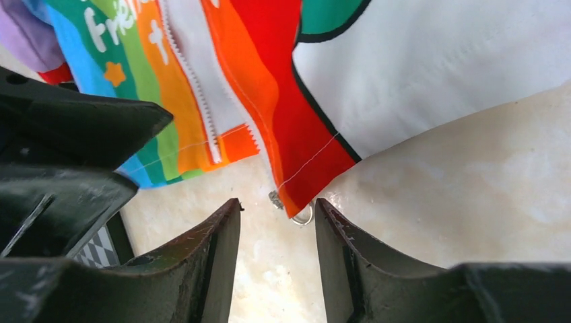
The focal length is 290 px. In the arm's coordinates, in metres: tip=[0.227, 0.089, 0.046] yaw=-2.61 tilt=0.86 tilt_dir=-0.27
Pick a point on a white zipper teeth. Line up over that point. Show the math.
White zipper teeth: at (191, 75)
Going straight down, the gripper lands at: (301, 191)
Offset right in the image ≈ -0.100 m
Offset up in the image ≈ 0.062 m
Image right, in the arm's axes = (cos(yaw), sin(yaw)) = (cos(-2.61), sin(-2.61)) = (-0.862, -0.507)
Image up, in the arm's axes = (-sin(yaw), cos(yaw)) = (0.507, -0.862)
Move = offset right × image right + offset up × image up = -0.100 × (-0.862, -0.507) + 0.062 × (0.507, -0.862) = (0.118, -0.003) m
Goal = tip + move = (0.227, 0.089) + (0.118, -0.003) = (0.345, 0.086) m
Length of the move = √(0.118² + (-0.003)²) = 0.118 m
Lined up before the move (within 0.02 m)? 0.118 ≥ 0.02, so no
